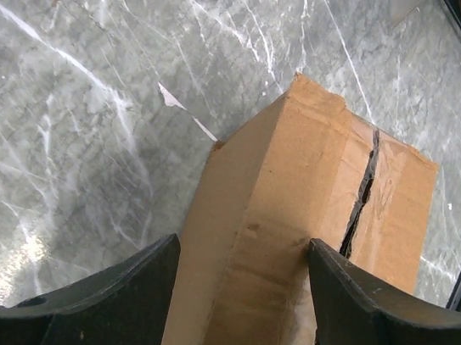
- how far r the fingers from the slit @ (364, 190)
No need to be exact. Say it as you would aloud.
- seven centimetres
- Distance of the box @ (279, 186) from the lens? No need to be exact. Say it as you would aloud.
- fifteen centimetres
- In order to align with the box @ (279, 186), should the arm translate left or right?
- right
